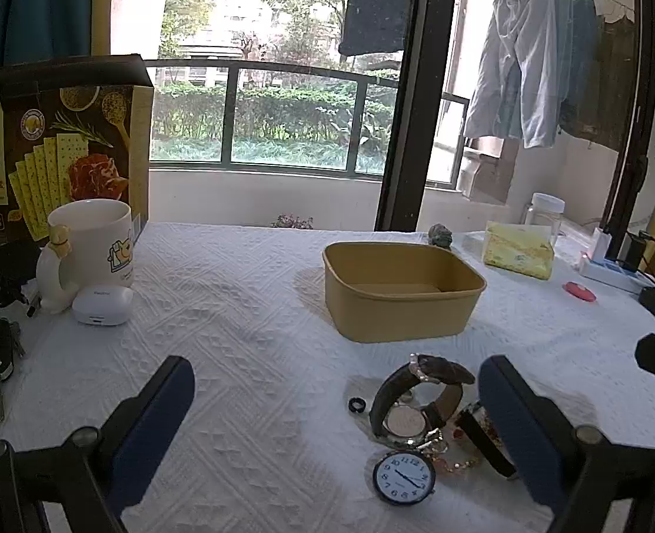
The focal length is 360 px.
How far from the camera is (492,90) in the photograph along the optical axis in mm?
1473

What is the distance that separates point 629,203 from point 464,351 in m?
1.071

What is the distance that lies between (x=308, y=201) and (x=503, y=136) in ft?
3.732

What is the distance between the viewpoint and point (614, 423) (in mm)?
237

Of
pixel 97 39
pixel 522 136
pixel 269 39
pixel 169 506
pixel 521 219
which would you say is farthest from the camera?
pixel 521 219

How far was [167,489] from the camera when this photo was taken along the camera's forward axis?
0.169 meters

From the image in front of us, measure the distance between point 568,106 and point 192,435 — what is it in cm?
171.9

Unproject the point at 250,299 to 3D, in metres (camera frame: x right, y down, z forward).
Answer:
(-0.081, 0.035, 0.379)

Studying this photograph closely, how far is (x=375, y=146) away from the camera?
2.032 meters

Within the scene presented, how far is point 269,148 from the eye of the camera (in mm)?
1942

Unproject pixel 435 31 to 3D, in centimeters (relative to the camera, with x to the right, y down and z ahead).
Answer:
(21.3, -46.4, 58.4)

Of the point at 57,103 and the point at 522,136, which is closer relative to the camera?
the point at 57,103

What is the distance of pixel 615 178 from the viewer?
905 millimetres

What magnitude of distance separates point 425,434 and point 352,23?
1.536m

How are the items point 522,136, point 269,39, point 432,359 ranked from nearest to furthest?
point 432,359, point 522,136, point 269,39

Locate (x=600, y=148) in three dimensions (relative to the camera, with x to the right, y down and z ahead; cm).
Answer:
(147.1, -62.6, 146.4)

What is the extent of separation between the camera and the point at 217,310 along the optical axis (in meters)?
0.350

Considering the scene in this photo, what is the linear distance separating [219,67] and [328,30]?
0.622 m

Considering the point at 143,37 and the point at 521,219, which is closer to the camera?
the point at 143,37

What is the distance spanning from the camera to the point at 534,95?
3.953ft

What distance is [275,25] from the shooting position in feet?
5.179

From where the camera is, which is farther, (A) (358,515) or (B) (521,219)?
(B) (521,219)

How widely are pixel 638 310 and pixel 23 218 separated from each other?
3.131 feet
